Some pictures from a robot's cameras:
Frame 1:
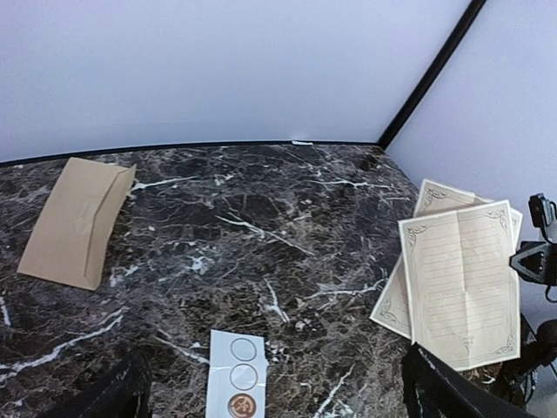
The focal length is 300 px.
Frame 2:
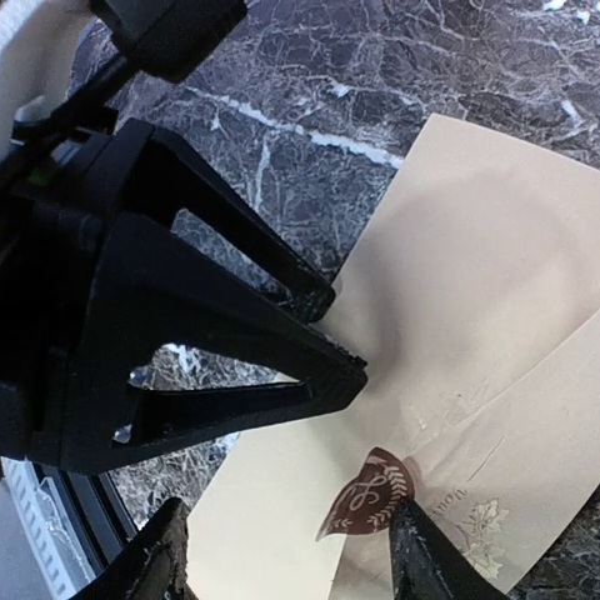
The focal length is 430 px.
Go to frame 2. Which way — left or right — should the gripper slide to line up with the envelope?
right

